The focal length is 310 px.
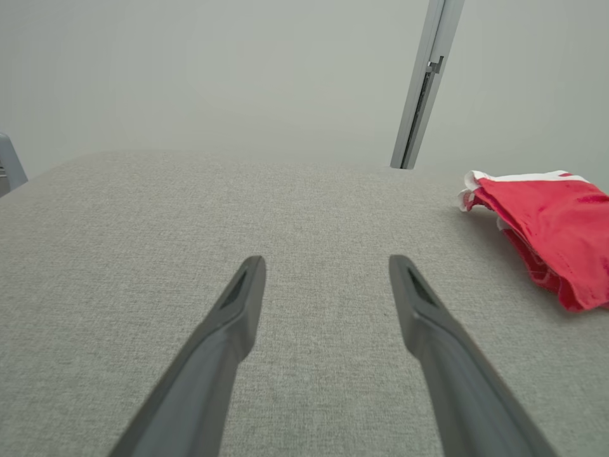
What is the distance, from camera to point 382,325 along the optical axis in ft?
0.678

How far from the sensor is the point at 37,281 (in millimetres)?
227

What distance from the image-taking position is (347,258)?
0.258 m

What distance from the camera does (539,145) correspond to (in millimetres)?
745

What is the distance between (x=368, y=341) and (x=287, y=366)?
52mm

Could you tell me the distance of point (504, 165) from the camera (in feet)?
2.572

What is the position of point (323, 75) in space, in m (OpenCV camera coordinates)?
(0.040, -0.336, 0.678)

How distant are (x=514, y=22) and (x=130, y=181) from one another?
772mm

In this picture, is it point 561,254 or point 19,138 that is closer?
point 561,254

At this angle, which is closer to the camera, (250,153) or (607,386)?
(607,386)

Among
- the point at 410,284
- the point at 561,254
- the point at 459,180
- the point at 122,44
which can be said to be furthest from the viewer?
the point at 122,44

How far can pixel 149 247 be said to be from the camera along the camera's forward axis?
0.259 m

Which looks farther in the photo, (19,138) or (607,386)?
(19,138)

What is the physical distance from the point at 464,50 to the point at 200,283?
0.721 metres

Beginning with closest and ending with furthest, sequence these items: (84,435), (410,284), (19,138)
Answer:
(410,284) < (84,435) < (19,138)

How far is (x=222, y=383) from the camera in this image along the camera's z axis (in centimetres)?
7.1

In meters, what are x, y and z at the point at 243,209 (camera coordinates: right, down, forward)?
(-0.059, -0.018, 0.312)

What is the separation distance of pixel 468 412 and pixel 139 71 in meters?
0.834

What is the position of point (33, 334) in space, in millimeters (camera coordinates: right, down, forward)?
(-158, 62, 192)

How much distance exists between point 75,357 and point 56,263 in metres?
0.094

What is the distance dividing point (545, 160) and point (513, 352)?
0.806 metres

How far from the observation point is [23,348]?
7.30 inches

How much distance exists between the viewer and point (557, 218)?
24.2 cm
